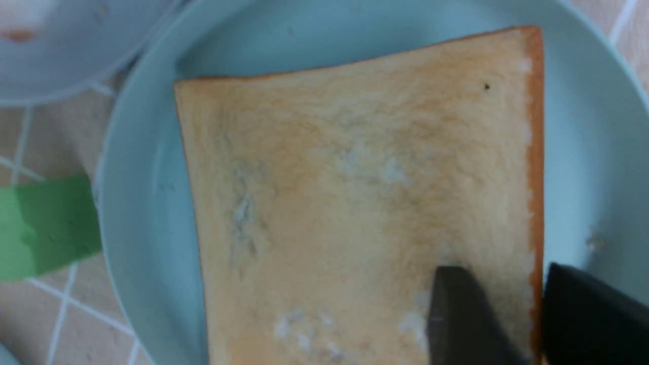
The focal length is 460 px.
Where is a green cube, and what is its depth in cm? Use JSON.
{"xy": [46, 226], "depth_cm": 16.9}
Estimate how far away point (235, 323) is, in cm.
14.8
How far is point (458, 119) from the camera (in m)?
0.12
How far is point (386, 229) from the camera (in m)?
0.13
